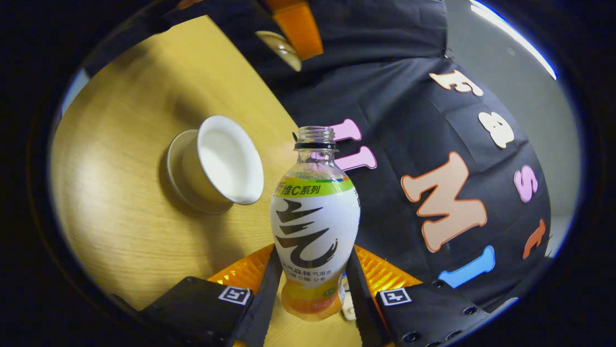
Prompt: Roughly how far is the point at <334, 190> from the point at <453, 109> in the actual scene?
Response: I'd say 100.1 cm.

Prompt: Find the distance between the point at <357, 209> and the camera.
Response: That's 11.5 cm.

Prompt: What distance separates the point at <355, 222> from the point at <362, 291>?
Response: My estimate is 5.4 cm.

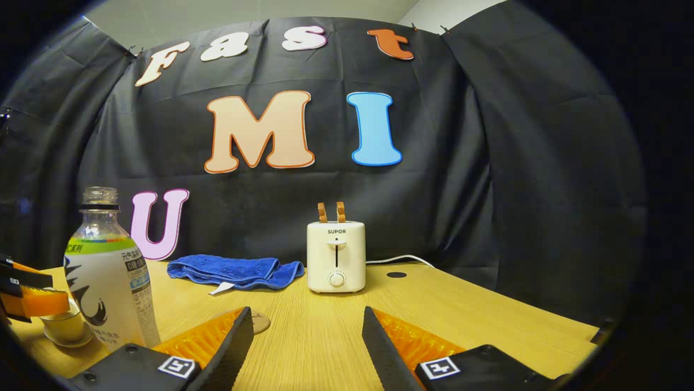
Prompt: Roughly how far is the point at <425, 92> from the point at <427, 324> in the actual scene?
Response: I'd say 90.4 cm.

Prompt: Find the distance between the point at <425, 92> and the camera.
Response: That's 81.3 cm.

Prompt: What distance separates the point at <176, 302> from the point at <378, 262>?
Response: My estimate is 61.5 cm.

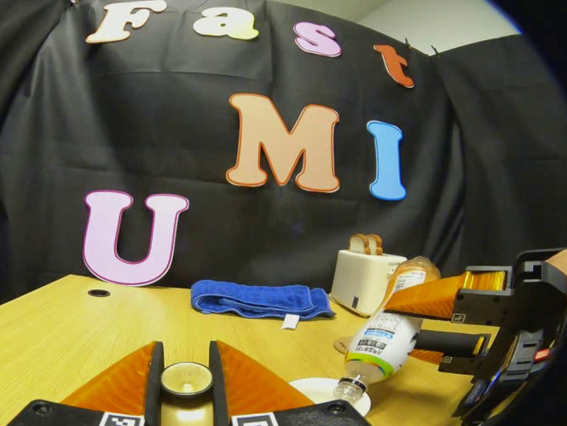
Prompt: Roughly how far is the point at <328, 54> from the point at <301, 330> in the actual scene?
Response: I'd say 105.5 cm.

Prompt: Find the distance between the point at <289, 176> and the camera.
Response: That's 82.1 cm.

Prompt: What distance separates the point at <129, 101> from the point at <27, 322>?
Response: My estimate is 77.2 cm.

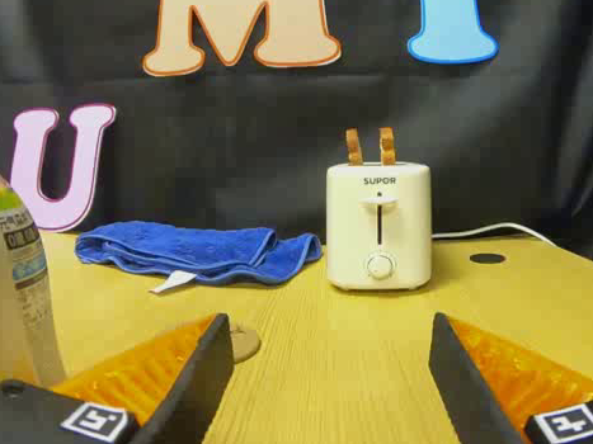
Prompt: Roughly how far is the point at <65, 116> from the point at <479, 315> in the actual scene?
Response: I'd say 88.8 cm.

Prompt: Find the distance between the point at <140, 42> and the camera.
Response: That's 69.5 cm.

Prompt: What distance separates the point at <584, 339> from the point at <140, 42>?
Response: My estimate is 88.2 cm.

